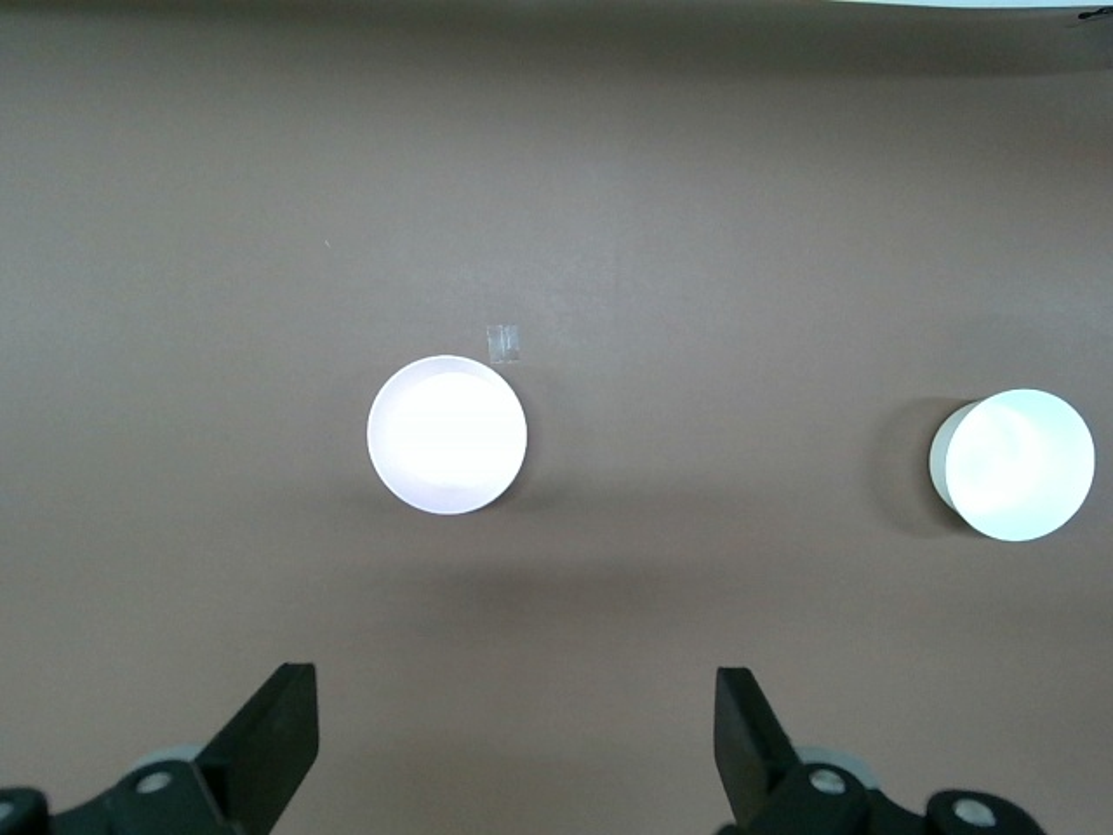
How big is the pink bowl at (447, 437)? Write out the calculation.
True span: about 12.2 cm
Opposite edges: (367, 434), (527, 434)
Span in pixels = 527 - 367 = 160 px
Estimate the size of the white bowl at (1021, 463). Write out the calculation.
True span: about 12.2 cm
Opposite edges: (959, 518), (1070, 407)
Span in pixels = sqrt((1070 - 959)^2 + (518 - 407)^2) = 157 px
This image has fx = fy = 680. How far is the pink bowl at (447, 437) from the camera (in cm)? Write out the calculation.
Distance = focal length * true span / span in pixels = 680 * 12.2 / 160 = 51.9 cm
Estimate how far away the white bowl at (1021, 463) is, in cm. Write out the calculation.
Distance = focal length * true span / span in pixels = 680 * 12.2 / 157 = 52.8 cm
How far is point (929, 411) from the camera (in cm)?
55.5
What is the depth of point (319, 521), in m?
0.55
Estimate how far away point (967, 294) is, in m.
0.55
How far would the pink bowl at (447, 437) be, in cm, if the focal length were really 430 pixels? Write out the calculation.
Distance = focal length * true span / span in pixels = 430 * 12.2 / 160 = 32.8 cm
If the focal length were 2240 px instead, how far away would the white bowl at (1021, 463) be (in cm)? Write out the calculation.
Distance = focal length * true span / span in pixels = 2240 * 12.2 / 157 = 174.1 cm
